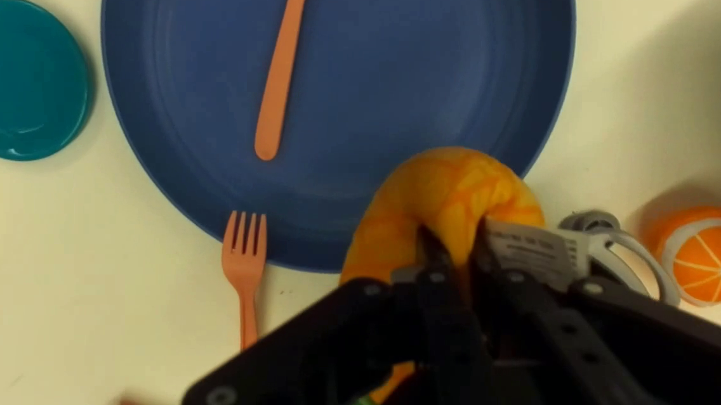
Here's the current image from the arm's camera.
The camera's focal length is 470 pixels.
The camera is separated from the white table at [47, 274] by 0.317 m.
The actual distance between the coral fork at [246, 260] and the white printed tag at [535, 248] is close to 0.170 m.
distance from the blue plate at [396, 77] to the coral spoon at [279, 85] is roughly 0.069 m
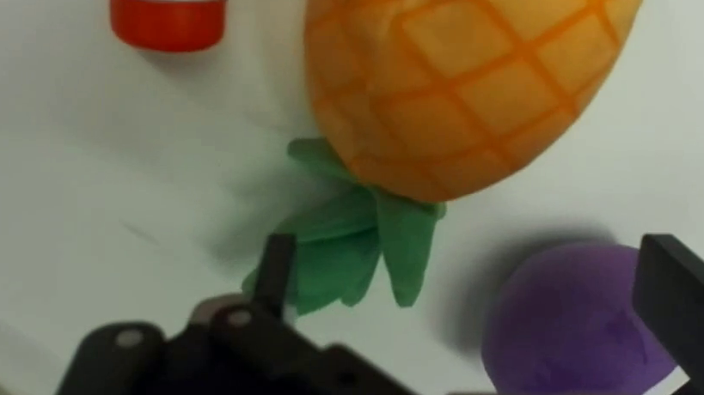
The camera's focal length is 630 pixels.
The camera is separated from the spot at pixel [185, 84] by 0.208 m.
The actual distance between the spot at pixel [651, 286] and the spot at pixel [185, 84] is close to 0.151 m.
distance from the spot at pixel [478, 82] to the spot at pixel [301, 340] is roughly 0.076 m
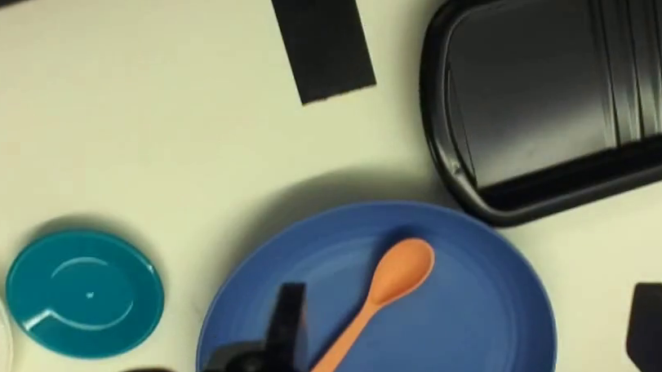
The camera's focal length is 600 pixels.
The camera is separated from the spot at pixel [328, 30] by 0.384 m.
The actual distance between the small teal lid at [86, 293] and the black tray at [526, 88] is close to 0.324 m.
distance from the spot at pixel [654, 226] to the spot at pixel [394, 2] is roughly 0.255 m
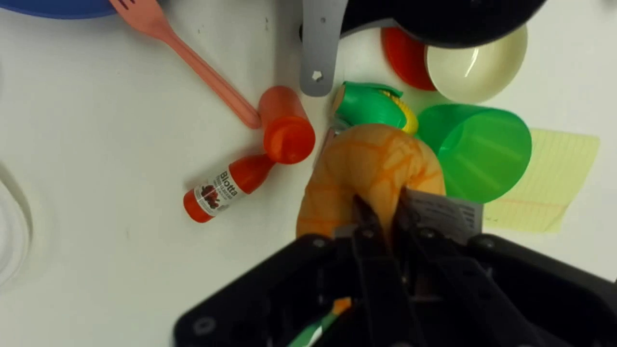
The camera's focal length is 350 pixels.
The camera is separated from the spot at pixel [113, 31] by 0.275 m.
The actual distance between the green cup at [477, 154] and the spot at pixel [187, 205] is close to 0.250 m.
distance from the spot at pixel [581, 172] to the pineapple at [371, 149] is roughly 0.334 m
